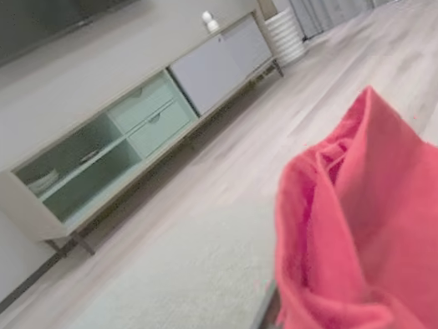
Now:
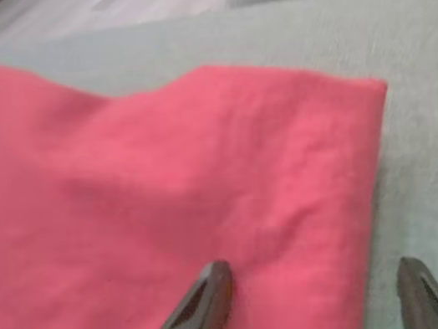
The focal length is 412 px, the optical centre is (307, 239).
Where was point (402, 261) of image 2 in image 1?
out of view
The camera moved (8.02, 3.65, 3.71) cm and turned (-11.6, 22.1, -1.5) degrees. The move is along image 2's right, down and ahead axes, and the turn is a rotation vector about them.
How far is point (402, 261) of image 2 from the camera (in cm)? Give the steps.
Same point in image 1: out of view, so can't triangulate
Estimated depth ≈ 10.5 cm
